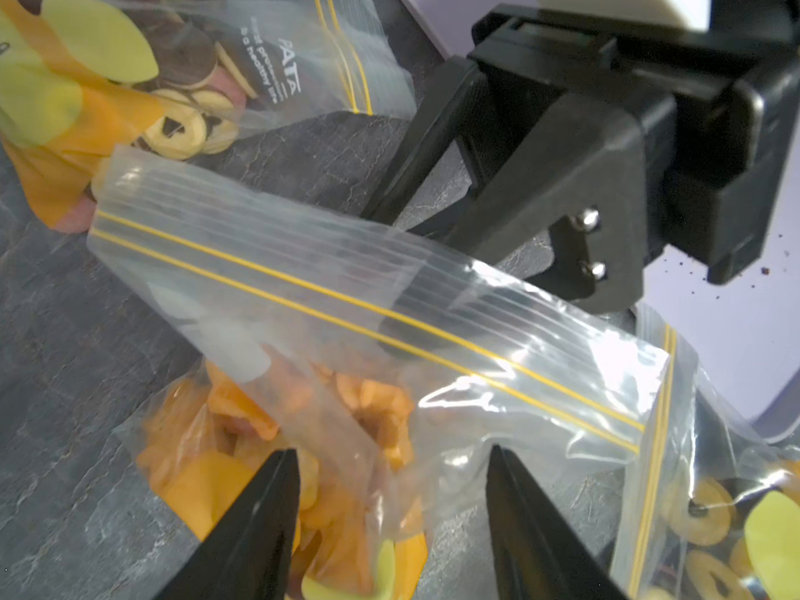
To be level with the ziploc bag at pixel (723, 542), the gripper must still advance 3.6 centimetres.
To aim directly at the ziploc bag at pixel (723, 542), the end effector must shift, in its own camera frame, down.
